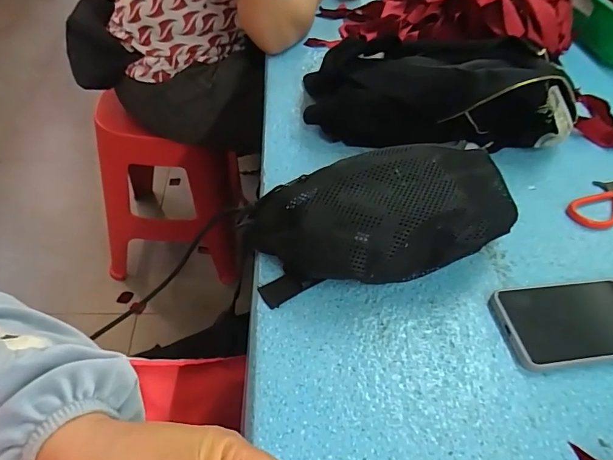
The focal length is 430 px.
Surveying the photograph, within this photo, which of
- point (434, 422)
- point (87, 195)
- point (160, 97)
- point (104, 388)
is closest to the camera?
point (104, 388)

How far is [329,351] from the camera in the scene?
1.152 ft

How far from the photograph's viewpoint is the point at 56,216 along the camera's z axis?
59.76 inches

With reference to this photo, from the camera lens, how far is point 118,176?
3.040 ft

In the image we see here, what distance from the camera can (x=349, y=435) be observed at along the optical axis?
1.018 ft

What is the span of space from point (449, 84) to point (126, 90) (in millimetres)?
590

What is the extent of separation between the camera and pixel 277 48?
2.160ft

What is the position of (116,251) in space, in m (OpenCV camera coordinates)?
(-0.464, 0.053, 1.042)

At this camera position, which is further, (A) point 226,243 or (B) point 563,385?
(A) point 226,243

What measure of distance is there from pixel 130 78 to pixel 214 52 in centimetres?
16.0

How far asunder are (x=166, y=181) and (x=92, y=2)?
0.662 meters

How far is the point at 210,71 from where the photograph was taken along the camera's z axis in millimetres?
765

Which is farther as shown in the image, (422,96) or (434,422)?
(422,96)

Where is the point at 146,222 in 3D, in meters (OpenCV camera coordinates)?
(-0.380, -0.018, 1.015)

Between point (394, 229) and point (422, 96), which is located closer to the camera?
point (394, 229)

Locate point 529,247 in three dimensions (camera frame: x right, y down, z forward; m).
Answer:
(0.238, 0.019, 0.452)

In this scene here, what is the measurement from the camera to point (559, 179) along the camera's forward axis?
0.535 m

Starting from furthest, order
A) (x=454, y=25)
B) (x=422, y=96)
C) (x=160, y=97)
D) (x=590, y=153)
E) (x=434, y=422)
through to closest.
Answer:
(x=160, y=97), (x=454, y=25), (x=590, y=153), (x=422, y=96), (x=434, y=422)

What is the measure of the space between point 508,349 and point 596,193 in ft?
0.915

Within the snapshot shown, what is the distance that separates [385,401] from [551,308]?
7.08 inches

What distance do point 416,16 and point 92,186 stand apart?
1.299 m

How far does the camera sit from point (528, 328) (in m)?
0.366

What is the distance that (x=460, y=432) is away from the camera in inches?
12.50
